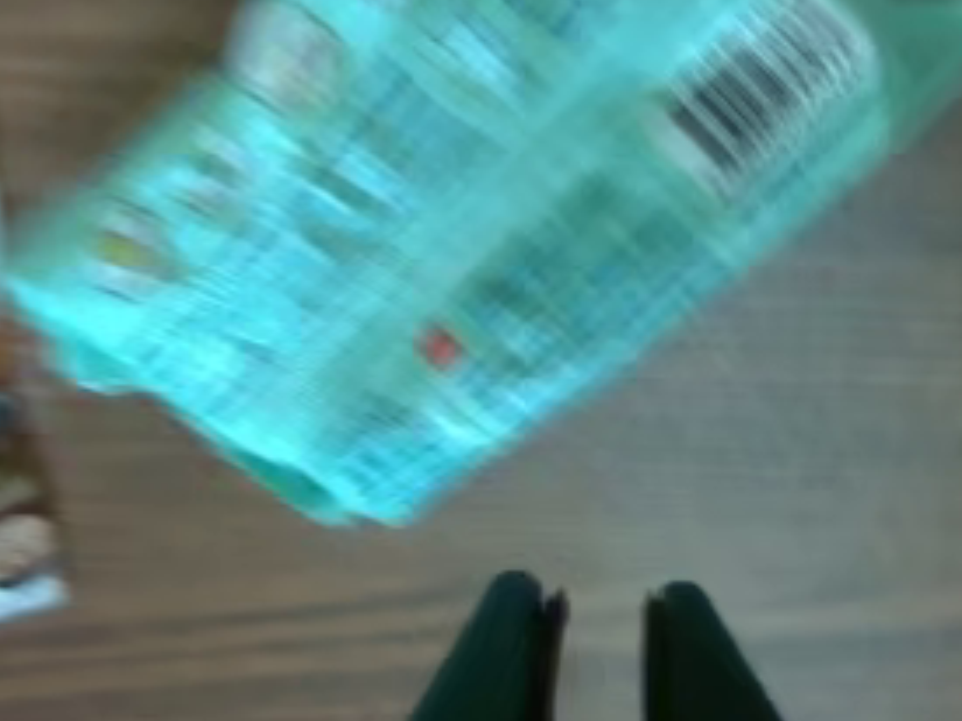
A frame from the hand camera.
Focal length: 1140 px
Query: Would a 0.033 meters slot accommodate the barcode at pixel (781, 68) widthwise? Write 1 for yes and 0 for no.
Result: 1
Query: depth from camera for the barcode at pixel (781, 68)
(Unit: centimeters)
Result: 13.4
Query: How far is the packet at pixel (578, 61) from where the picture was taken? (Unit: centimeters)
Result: 13.7
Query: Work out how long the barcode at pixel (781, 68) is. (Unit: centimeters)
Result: 2.3
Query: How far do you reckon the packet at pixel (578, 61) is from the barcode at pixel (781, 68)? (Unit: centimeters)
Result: 2.4
